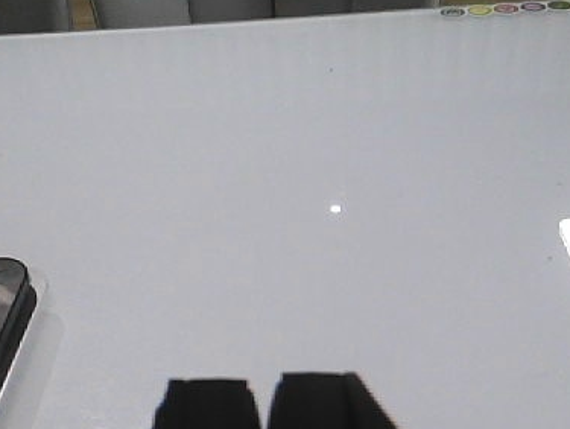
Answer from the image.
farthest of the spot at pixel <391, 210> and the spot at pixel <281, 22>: spot at pixel <281, 22>
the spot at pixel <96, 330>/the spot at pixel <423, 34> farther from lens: spot at pixel <423, 34>
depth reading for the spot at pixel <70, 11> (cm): 102.6
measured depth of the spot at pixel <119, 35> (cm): 82.5
